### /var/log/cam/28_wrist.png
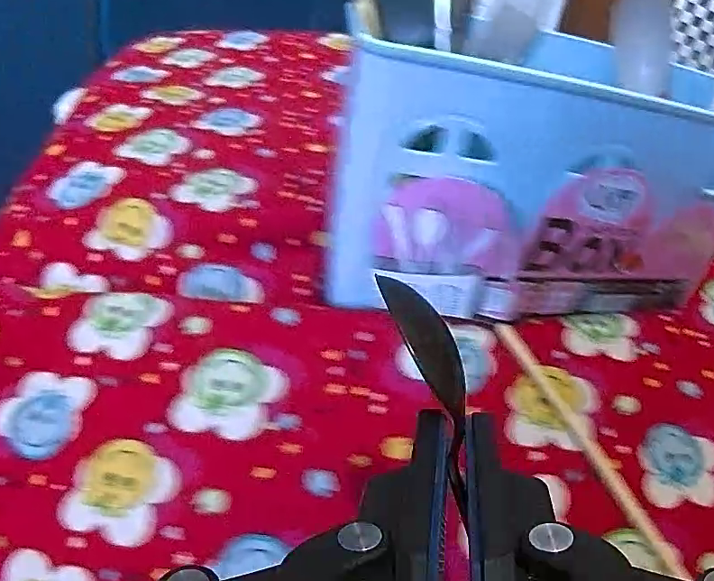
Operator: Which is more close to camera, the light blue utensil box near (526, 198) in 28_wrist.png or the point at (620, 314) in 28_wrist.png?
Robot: the light blue utensil box near (526, 198) in 28_wrist.png
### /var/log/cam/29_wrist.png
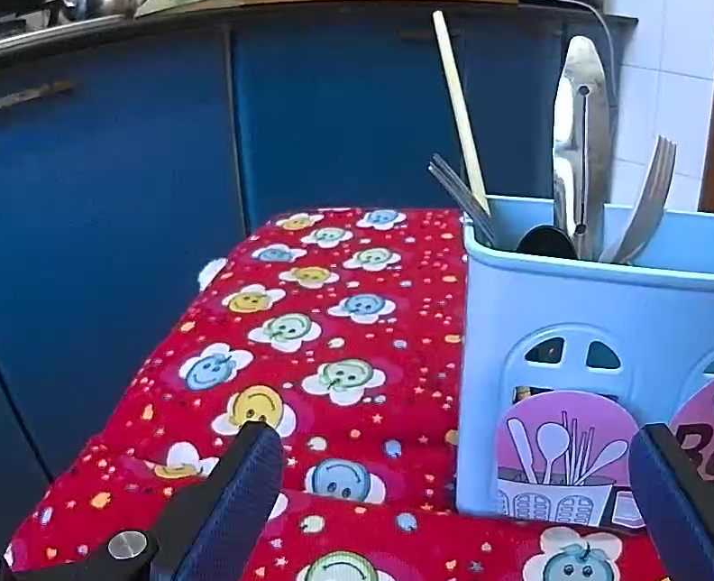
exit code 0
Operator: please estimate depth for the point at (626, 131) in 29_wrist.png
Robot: ~1482mm
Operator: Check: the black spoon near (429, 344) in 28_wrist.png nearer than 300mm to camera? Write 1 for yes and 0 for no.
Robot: 1
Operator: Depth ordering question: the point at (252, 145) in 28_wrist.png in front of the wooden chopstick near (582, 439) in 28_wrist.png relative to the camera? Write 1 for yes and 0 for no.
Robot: 0
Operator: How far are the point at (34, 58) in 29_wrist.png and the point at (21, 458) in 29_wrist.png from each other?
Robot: ~467mm
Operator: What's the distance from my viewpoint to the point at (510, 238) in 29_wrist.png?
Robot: ~205mm
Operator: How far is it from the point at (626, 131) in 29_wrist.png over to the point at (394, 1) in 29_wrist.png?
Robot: ~1035mm
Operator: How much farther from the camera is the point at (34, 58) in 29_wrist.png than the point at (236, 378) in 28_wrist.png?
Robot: 279mm
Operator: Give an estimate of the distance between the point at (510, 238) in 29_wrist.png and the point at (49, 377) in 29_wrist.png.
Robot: ~609mm
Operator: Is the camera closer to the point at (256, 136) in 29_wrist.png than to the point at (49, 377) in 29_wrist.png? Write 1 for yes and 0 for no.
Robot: 0
